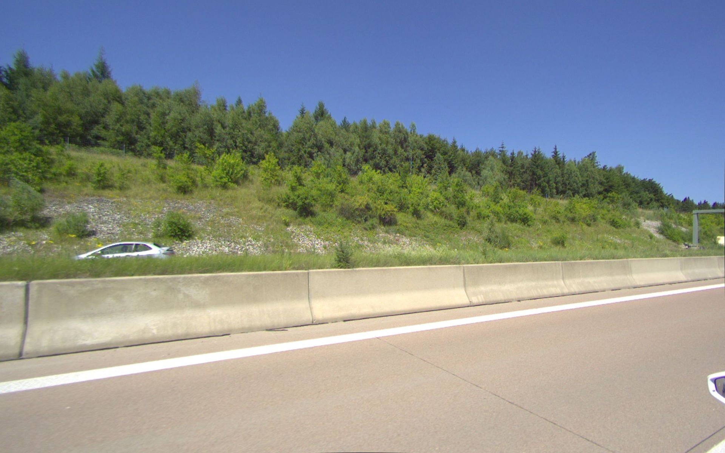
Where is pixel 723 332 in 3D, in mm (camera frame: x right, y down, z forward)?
(5577, 1543, 5791)

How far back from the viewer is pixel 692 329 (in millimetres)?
5950

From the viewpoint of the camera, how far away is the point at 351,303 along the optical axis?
641cm

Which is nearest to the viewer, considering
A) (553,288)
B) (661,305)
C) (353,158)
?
(661,305)

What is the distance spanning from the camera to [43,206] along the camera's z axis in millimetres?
26871

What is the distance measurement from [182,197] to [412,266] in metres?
32.0

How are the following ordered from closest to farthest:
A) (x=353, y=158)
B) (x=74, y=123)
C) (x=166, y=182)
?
1. (x=166, y=182)
2. (x=74, y=123)
3. (x=353, y=158)

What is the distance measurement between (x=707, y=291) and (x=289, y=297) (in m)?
11.2

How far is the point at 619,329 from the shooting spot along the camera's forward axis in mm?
5809

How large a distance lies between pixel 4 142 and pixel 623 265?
41.3 metres

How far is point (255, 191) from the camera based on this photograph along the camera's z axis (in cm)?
3899

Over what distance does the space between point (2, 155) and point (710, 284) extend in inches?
1644

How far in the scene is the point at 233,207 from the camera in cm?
3446

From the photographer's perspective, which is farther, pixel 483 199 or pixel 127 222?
pixel 483 199

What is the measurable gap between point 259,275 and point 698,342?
252 inches

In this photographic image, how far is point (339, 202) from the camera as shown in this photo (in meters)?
37.8

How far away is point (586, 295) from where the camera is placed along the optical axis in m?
9.07

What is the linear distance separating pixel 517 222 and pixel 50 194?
50.2 meters

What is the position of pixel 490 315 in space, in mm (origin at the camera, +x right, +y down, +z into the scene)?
(2221, 1470, 6582)

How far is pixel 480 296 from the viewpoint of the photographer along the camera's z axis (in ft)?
26.0

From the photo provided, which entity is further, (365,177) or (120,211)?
(365,177)

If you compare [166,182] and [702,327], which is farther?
[166,182]

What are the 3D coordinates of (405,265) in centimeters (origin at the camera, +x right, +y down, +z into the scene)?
(78, 69, 720)
